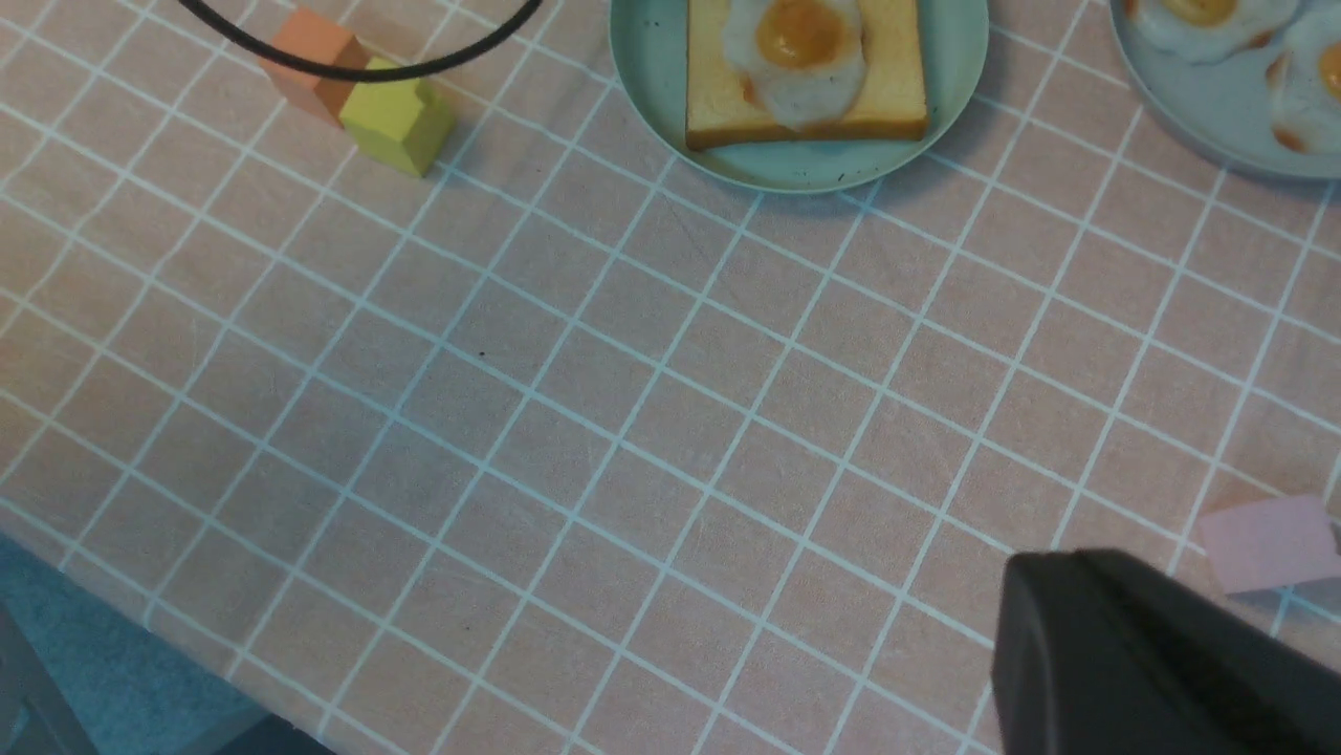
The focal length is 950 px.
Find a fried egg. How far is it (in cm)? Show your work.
Location: (789, 38)
Endpoints: (730, 65), (865, 65)
Size in pixels = 865 - 730 = 135 px
Actual size: about 6.5 cm
Depth = focal length * actual size / size in pixels = 950 * 6.5 / 135 = 45.7 cm
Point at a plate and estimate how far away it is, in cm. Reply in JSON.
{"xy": [784, 166], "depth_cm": 46.9}
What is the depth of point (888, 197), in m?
0.469
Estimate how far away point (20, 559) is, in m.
1.227
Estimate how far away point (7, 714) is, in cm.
47.6
